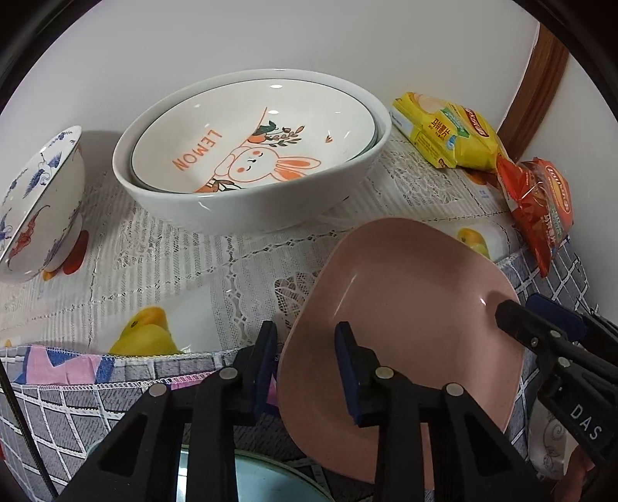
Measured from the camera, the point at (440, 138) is 18.5 cm away.
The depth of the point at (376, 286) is 13.0 cm.
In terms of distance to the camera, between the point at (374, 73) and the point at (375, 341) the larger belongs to the point at (374, 73).
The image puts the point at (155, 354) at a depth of 10.8 cm.
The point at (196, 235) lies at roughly 15.6 cm from the camera.
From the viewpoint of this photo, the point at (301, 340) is 10.4 cm away.
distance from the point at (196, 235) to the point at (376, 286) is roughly 12.5 cm
